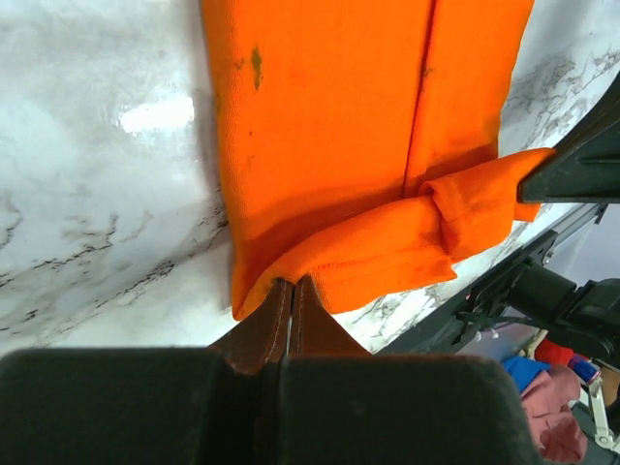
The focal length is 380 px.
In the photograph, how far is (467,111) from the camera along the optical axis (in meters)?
0.222

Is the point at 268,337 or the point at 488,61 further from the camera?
the point at 488,61

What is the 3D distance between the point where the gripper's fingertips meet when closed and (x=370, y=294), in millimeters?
65

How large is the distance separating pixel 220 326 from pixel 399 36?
158mm

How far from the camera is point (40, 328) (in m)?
0.130

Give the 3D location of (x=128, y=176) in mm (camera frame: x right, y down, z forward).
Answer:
(-61, -20, 125)

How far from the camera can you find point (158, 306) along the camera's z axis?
6.21 inches

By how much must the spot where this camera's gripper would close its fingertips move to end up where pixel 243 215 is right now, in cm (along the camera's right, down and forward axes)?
(-2.1, -2.7, 0.1)

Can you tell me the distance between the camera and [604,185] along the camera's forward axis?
21.8cm

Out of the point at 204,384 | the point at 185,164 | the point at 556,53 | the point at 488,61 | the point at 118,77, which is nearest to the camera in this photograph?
the point at 204,384

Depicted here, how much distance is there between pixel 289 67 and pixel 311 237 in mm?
73

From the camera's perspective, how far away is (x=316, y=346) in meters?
0.081

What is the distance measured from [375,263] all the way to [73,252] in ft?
0.438

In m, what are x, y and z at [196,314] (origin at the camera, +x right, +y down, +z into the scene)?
(-0.053, 0.035, 0.173)

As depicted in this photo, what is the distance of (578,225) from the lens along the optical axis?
59.5 centimetres

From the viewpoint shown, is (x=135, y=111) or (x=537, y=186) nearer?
(x=135, y=111)

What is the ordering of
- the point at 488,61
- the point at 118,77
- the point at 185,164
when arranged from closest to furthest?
the point at 118,77
the point at 185,164
the point at 488,61

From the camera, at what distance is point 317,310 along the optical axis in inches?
4.17

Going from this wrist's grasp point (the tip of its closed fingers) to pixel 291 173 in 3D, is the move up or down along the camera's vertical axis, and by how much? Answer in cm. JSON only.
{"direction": "up", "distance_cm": 4.5}

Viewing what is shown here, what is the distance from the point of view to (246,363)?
0.069m

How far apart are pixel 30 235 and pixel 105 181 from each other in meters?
0.027

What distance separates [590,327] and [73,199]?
1.527 feet

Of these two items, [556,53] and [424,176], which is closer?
[424,176]

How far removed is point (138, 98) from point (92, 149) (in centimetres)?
2.1

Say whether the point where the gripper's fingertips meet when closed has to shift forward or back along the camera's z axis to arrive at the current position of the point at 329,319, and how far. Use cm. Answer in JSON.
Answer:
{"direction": "back", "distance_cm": 5.0}

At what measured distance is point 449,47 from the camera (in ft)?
0.606

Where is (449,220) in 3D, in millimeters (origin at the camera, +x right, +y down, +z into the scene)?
(76, -9, 209)
